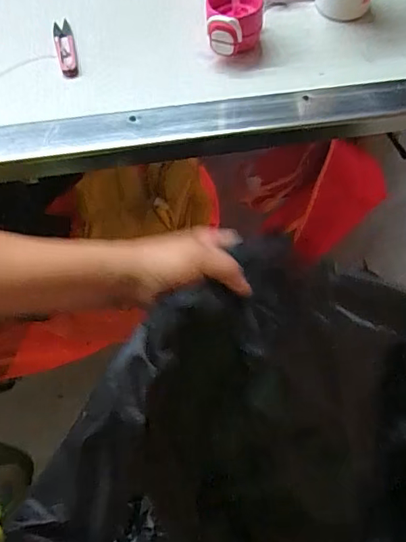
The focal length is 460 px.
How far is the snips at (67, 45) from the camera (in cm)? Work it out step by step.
Endpoints: (61, 22), (72, 79)
Actual span ≈ 7.1 cm
Span in pixels = √((72 − 61)² + (79 − 22)²) = 58 px
Distance = focal length × actual span ÷ span in pixels = 460 × 7.1 ÷ 58 = 56.3 cm
